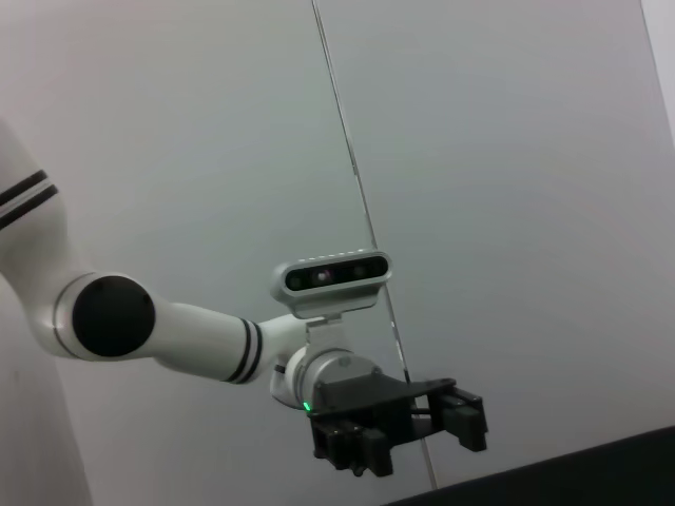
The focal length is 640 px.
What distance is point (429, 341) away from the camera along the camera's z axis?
2.559 feet

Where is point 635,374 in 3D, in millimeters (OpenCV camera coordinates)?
(364, 151, 809)

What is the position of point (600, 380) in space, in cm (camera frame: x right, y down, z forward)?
(31.9, 15.7, 80.4)

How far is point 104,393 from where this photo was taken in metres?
0.74

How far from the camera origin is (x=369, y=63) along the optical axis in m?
0.78

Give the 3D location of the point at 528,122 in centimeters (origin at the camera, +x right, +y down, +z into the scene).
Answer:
(23.0, -16.5, 80.2)

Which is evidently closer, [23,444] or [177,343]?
[177,343]

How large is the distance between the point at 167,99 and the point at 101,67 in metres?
0.08

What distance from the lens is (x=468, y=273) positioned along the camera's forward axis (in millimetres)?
789

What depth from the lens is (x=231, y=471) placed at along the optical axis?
2.455 ft

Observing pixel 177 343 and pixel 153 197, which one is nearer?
pixel 177 343

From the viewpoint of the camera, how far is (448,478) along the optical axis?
2.546ft

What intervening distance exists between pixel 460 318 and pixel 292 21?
1.354ft

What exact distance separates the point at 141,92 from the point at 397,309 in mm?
395

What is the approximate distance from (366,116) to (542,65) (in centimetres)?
23.3

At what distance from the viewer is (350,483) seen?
0.76 metres

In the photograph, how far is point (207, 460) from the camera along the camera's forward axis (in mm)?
746

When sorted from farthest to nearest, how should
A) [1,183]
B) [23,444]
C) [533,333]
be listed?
[533,333] → [23,444] → [1,183]

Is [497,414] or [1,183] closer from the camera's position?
[1,183]

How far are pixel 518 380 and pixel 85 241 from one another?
54.0 centimetres

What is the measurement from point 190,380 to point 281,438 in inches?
4.98

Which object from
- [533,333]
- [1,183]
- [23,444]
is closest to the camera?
[1,183]

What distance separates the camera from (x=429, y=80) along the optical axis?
2.583 ft
